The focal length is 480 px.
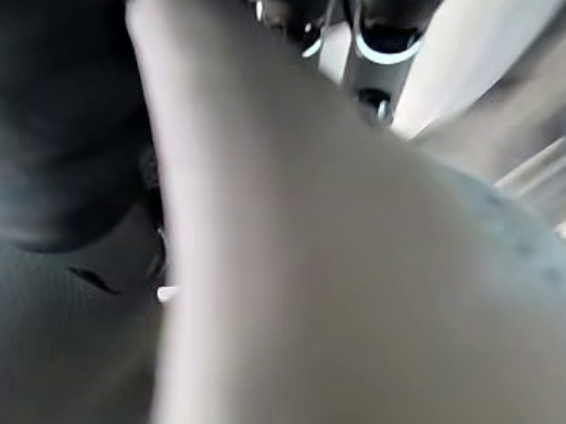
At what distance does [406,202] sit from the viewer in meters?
0.07

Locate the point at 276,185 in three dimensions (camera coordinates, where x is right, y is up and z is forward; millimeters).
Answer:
(-1, 3, 55)

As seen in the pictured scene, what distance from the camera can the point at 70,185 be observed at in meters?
0.07

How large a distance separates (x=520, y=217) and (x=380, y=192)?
38 mm

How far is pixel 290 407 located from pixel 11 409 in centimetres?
5.1

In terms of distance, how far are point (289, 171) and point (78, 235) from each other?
40 millimetres

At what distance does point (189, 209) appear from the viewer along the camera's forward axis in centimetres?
5.4

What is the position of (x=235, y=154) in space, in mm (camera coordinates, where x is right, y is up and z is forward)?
(-5, 6, 55)

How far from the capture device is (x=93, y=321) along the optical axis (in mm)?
81

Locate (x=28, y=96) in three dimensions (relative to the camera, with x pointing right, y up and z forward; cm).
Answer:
(-2.9, 1.3, 5.1)

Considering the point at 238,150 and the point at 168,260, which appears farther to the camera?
the point at 168,260

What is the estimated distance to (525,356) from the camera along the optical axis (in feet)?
0.25

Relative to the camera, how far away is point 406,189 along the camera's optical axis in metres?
0.07

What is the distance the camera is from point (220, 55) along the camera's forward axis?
57 mm

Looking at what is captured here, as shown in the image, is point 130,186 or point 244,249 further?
point 130,186

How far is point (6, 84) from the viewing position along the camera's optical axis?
0.05 meters

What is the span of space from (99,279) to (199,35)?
0.05 metres

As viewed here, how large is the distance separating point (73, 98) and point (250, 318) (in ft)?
0.11

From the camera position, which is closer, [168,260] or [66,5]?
[66,5]

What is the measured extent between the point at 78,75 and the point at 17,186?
2.1 centimetres

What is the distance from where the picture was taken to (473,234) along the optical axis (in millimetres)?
73
